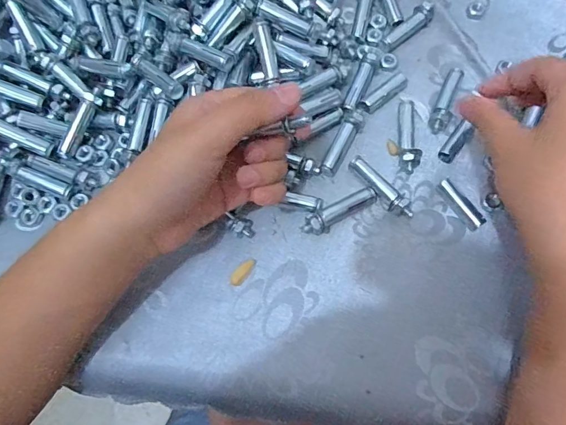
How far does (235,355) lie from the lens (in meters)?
0.27

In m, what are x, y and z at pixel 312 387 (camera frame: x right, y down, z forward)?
(0.018, 0.109, 0.265)

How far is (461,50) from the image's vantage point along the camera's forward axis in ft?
1.10

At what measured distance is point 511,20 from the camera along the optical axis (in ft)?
1.14

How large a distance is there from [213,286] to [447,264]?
15.7 centimetres

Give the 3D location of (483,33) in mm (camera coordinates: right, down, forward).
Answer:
(162, -144, 345)

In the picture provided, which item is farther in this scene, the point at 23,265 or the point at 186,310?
the point at 186,310

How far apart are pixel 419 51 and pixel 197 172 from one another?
228mm

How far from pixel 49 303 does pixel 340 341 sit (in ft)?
0.57

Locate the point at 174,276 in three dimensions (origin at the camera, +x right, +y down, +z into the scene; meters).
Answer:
(-0.074, 0.043, 0.288)

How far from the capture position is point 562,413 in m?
0.21

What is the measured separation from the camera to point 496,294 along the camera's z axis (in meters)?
0.28

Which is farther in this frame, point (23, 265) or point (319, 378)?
point (319, 378)

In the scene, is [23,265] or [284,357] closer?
[23,265]

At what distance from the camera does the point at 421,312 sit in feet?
0.90

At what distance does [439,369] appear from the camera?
0.27 meters

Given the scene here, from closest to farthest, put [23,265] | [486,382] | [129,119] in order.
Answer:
[23,265] < [486,382] < [129,119]

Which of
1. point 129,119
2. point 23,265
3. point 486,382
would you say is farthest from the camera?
point 129,119

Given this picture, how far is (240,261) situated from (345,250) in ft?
0.23

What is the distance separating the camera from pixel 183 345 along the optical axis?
10.85 inches

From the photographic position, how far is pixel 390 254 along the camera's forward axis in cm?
28.9

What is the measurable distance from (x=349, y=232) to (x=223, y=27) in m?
0.18

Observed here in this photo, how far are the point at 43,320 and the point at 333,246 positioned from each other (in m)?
0.18
